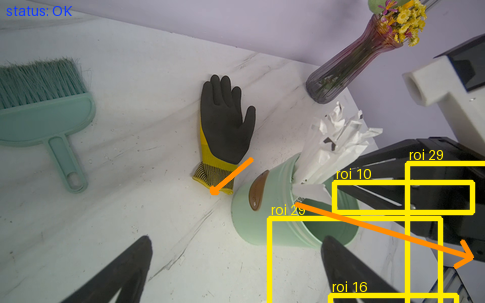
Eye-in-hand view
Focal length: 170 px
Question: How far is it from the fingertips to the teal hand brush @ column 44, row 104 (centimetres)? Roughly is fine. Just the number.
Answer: 32

